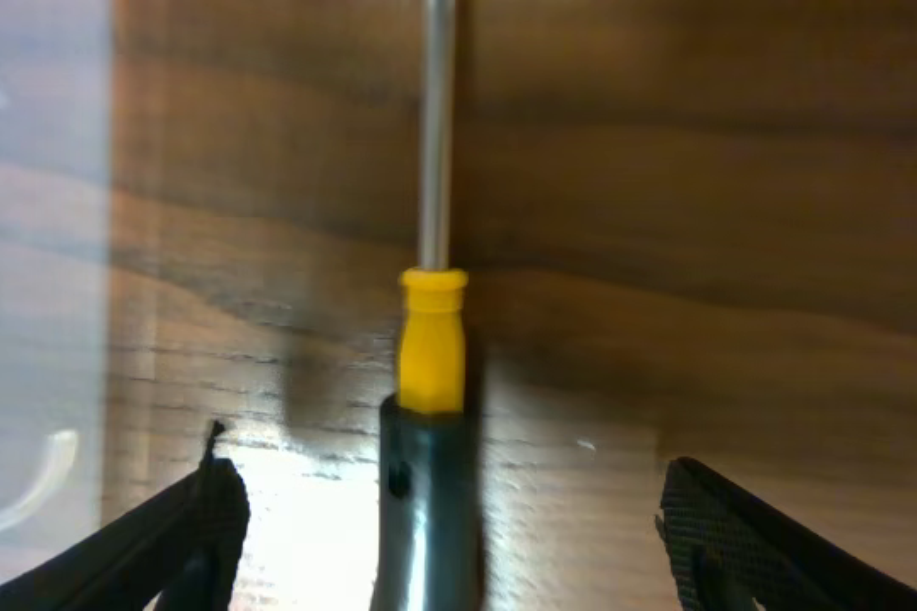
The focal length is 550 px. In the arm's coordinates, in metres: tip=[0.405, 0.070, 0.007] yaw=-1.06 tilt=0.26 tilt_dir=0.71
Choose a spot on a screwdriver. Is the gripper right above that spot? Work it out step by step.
Screwdriver: pixel (428, 367)
Where the gripper would land: (449, 501)
Offset right in the image ≈ -0.004 m
Offset up in the image ≈ 0.023 m
Image right, in the arm's axes = (cos(yaw), sin(yaw)) = (cos(-1.06), sin(-1.06)) = (0.489, -0.872)
Image up, in the arm's axes = (-sin(yaw), cos(yaw)) = (0.872, 0.489)
Move = offset right × image right + offset up × image up = -0.004 × (0.489, -0.872) + 0.023 × (0.872, 0.489) = (0.018, 0.015) m
Target = tip + move = (0.405, 0.070) + (0.018, 0.015) = (0.423, 0.085) m
Length of the move = √(0.018² + 0.015²) = 0.023 m
Lined up (within 0.02 m)? 0.023 ≥ 0.02, so no
